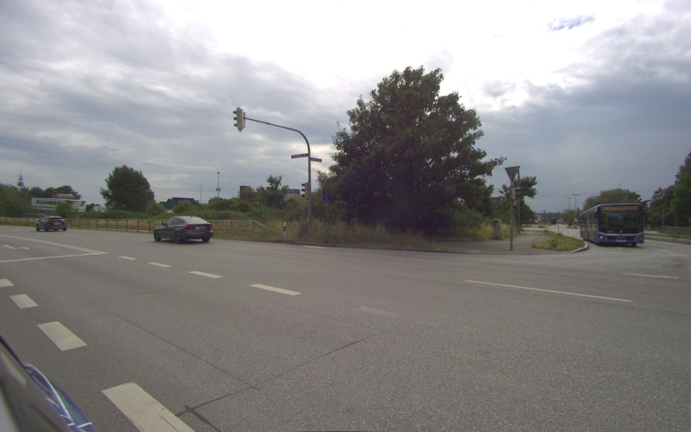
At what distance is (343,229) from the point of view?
18.1 m

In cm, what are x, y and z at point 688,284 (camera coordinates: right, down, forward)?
(745, 145, 767)

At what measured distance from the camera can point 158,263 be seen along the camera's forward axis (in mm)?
11594

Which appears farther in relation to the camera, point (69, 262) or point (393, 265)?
point (69, 262)

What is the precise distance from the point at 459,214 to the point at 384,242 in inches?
441

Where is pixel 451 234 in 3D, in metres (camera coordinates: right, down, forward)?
(7.05, 1.22, 22.76)

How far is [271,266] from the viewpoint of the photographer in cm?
1052

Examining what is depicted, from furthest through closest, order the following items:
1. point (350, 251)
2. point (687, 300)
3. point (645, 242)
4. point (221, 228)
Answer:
point (645, 242) > point (221, 228) > point (350, 251) > point (687, 300)

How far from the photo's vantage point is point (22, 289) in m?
7.51

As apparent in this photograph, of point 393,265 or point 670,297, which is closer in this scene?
point 670,297

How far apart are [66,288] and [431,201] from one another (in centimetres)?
1825

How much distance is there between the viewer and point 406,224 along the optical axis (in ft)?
74.2

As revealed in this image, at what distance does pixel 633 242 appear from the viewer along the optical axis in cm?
2376

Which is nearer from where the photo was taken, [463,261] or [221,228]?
[463,261]

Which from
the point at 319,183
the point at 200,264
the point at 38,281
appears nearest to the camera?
the point at 38,281

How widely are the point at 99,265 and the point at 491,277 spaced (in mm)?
11510

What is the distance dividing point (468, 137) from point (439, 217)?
518 centimetres

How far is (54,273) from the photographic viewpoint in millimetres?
9885

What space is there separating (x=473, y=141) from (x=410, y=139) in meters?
5.44

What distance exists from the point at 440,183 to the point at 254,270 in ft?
50.0

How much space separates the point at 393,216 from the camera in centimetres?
2348

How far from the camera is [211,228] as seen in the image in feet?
61.6

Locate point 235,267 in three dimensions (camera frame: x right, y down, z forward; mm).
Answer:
(-3019, 1478, 10400)
